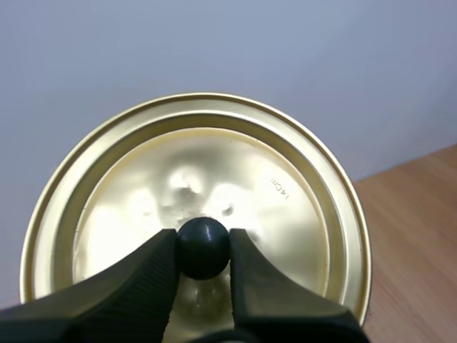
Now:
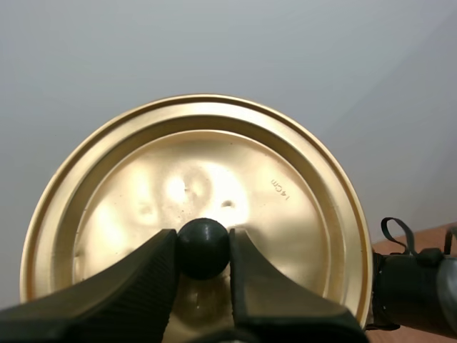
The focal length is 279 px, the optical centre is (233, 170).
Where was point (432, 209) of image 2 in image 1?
[424, 135]
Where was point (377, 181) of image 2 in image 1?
[379, 106]
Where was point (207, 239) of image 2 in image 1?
moved
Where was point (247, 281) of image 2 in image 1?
on the gripper
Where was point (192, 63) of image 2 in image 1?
out of view
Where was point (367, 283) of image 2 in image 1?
moved
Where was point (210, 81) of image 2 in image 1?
out of view
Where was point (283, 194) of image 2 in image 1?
moved
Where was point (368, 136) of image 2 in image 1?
[382, 44]
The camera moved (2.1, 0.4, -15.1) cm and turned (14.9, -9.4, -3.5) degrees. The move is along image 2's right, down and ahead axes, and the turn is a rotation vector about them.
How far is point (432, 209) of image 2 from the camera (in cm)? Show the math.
Match in image 1: (424, 135)
Lens distortion: small
Without the rotation = (424, 135) rotated by (-14.9, 9.4, 3.5) degrees = (502, 223)
Disparity in x = 502 − 432 = 70 px
Pixels from centre = 502 − 233 = 269 px
Depth = (focal length × move right − pixels from centre × move ahead) / disparity = (279 × 2.1 − 269 × (-15.1)) / 70 = (585.9 − (-4061.9)) / 70 = 4647.8 / 70 = 66.4 cm
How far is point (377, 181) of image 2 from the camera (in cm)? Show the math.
Match in image 1: (379, 106)
Lens distortion: small
Without the rotation = (379, 106) rotated by (-14.9, 9.4, 3.5) degrees = (441, 188)
Disparity in x = 441 − 377 = 64 px
Pixels from centre = 441 − 233 = 208 px
Depth = (focal length × move right − pixels from centre × move ahead) / disparity = (279 × 2.1 − 208 × (-15.1)) / 64 = (585.9 − (-3140.8)) / 64 = 3726.7 / 64 = 58.2 cm
